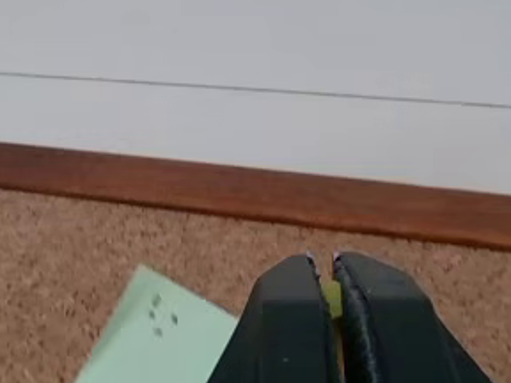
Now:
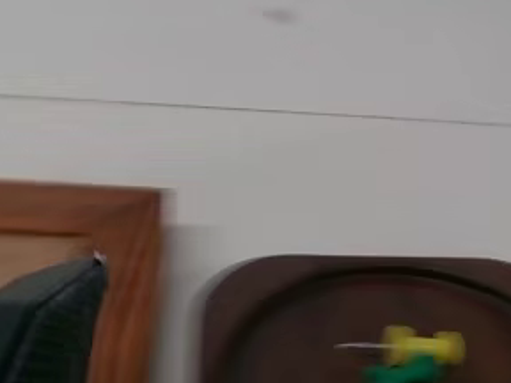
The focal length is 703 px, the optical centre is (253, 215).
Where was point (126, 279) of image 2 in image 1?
out of view
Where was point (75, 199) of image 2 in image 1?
out of view
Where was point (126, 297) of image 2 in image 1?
out of view
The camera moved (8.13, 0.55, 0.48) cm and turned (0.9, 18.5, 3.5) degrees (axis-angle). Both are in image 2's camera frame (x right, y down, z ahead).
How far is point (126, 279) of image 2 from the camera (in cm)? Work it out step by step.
Match in image 1: out of view, so can't triangulate
Depth ≈ 15.3 cm
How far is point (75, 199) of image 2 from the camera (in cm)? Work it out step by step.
Match in image 1: out of view, so can't triangulate
Depth ≈ 17.2 cm
